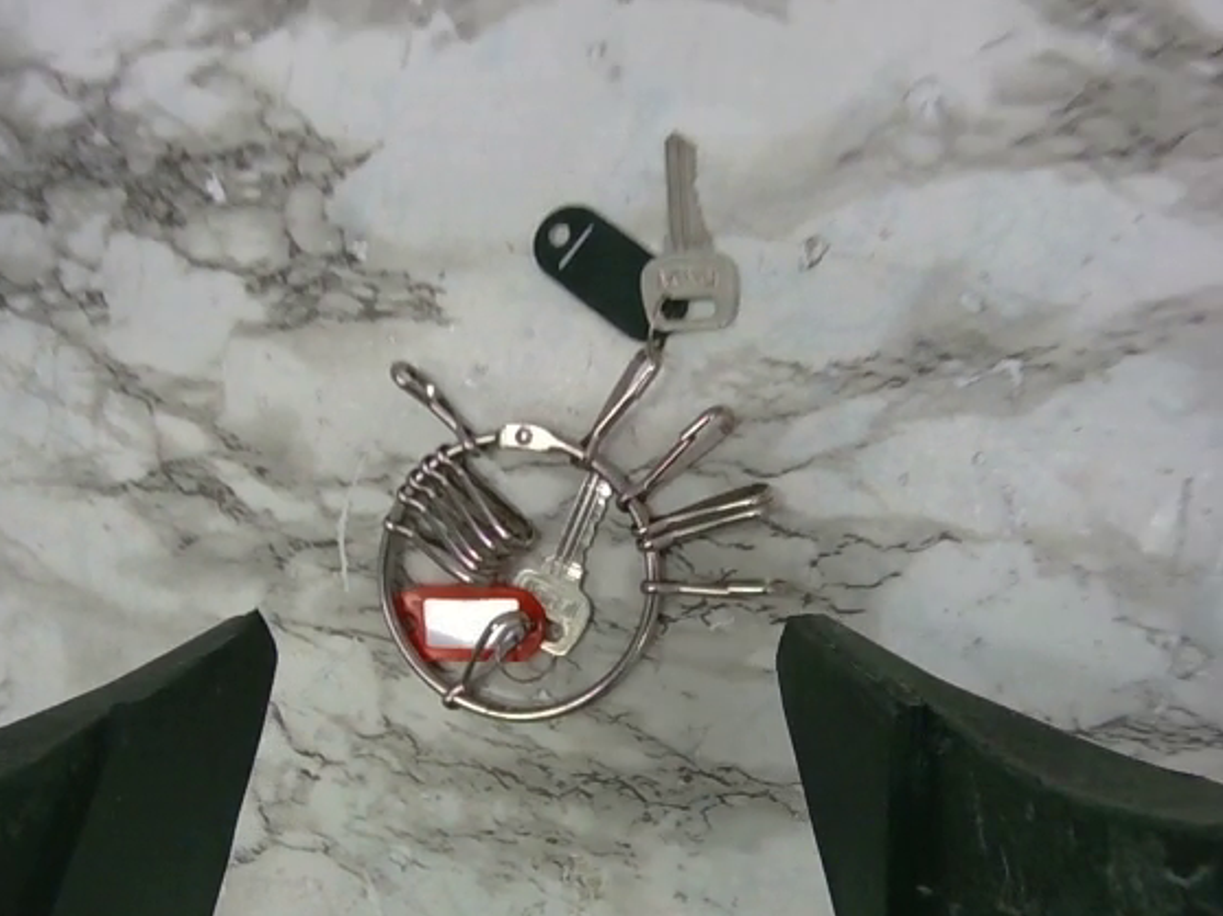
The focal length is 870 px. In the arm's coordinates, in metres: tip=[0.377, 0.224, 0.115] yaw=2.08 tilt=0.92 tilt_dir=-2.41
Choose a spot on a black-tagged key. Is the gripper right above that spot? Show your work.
Black-tagged key: pixel (586, 253)
Where the gripper would land: (629, 592)
Offset right in the image ≈ -0.010 m
Offset up in the image ≈ 0.094 m
Image right, in the arm's axes = (cos(yaw), sin(yaw)) = (cos(2.08), sin(2.08)) = (-0.487, 0.873)
Image up, in the arm's axes = (-sin(yaw), cos(yaw)) = (-0.873, -0.487)
Move = offset right * image right + offset up * image up = -0.010 * (-0.487, 0.873) + 0.094 * (-0.873, -0.487) = (-0.077, -0.055) m
New position = tip + move = (0.377, 0.224) + (-0.077, -0.055) = (0.300, 0.169) m
Distance to move = sqrt((-0.077)^2 + (-0.055)^2) = 0.095 m
Lined up (within 0.02 m)? 0.095 >= 0.02, so no
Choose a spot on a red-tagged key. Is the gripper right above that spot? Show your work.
Red-tagged key: pixel (443, 614)
Where the gripper would land: (629, 592)
Offset right in the image ≈ -0.056 m
Offset up in the image ≈ -0.008 m
Image right, in the arm's axes = (cos(yaw), sin(yaw)) = (cos(2.08), sin(2.08)) = (-0.487, 0.873)
Image up, in the arm's axes = (-sin(yaw), cos(yaw)) = (-0.873, -0.487)
Move = offset right * image right + offset up * image up = -0.056 * (-0.487, 0.873) + (-0.008) * (-0.873, -0.487) = (0.034, -0.045) m
New position = tip + move = (0.377, 0.224) + (0.034, -0.045) = (0.411, 0.179) m
Distance to move = sqrt(0.034^2 + (-0.045)^2) = 0.056 m
Lined up (within 0.02 m)? 0.056 >= 0.02, so no
